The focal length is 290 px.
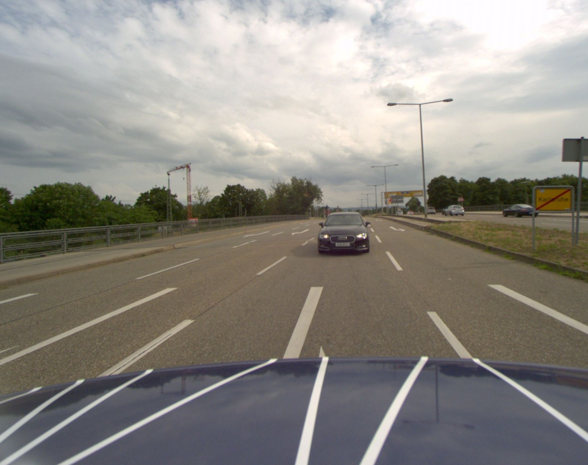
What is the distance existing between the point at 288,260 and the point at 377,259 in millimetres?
2934

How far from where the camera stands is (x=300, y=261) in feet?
32.3

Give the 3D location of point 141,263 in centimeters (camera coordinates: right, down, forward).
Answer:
(-560, 113, 1184)

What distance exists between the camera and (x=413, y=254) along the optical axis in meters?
9.58

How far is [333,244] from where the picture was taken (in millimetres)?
9416

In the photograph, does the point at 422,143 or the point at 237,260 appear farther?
the point at 422,143

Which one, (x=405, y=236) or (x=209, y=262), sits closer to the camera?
(x=209, y=262)

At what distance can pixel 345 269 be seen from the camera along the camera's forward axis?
7916mm

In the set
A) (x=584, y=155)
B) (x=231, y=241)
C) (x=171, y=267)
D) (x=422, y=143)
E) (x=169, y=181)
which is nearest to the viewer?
(x=584, y=155)

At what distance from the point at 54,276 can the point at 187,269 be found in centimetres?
370

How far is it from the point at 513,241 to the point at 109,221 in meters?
78.1

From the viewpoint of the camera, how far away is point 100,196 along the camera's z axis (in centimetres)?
7567

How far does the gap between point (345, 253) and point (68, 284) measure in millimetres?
8207

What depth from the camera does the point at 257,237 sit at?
1949cm

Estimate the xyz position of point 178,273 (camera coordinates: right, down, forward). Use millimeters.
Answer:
(-3293, 1182, 9156)

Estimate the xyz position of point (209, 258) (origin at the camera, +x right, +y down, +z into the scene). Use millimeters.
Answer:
(-3158, 951, 11824)

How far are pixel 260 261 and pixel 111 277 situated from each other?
170 inches

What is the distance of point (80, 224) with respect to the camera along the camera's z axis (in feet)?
232

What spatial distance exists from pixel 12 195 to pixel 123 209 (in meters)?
33.4

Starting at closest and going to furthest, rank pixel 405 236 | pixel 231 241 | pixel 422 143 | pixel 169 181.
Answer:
pixel 405 236, pixel 231 241, pixel 422 143, pixel 169 181

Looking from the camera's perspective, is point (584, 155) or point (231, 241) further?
point (231, 241)

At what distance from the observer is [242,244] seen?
16239 millimetres

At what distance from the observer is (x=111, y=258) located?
492 inches
